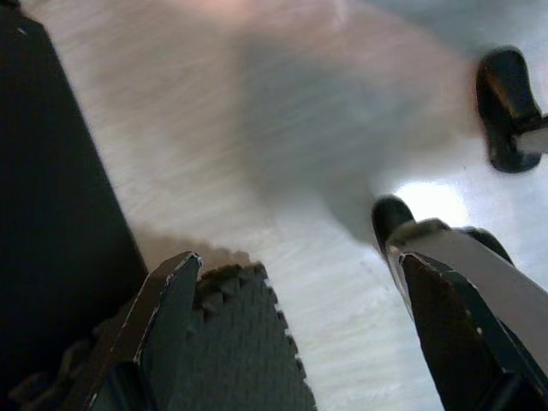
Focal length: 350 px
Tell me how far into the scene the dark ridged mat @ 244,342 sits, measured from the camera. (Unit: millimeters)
487 mm
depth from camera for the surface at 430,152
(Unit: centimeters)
57 cm
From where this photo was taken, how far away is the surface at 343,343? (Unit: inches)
26 in
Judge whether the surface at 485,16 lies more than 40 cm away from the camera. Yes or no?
yes
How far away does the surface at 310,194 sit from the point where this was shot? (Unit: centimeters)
61 cm
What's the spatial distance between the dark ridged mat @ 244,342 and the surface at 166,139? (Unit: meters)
0.36 m
